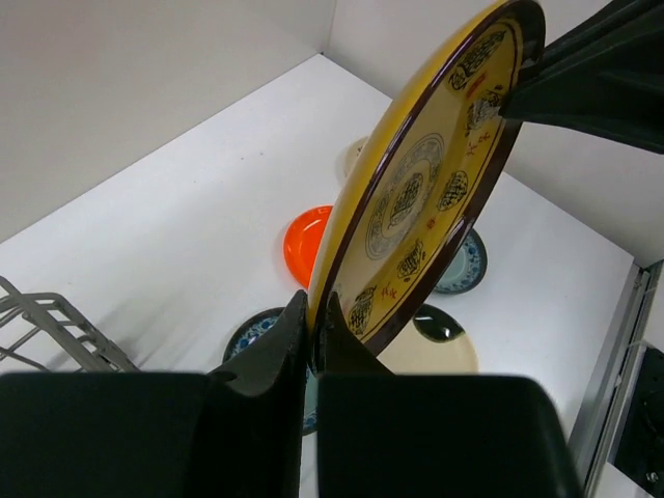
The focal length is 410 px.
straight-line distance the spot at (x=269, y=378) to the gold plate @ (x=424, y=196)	14 cm
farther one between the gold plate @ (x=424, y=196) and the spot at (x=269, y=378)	the gold plate @ (x=424, y=196)
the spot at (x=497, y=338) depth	55 cm
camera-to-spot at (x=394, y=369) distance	50 cm
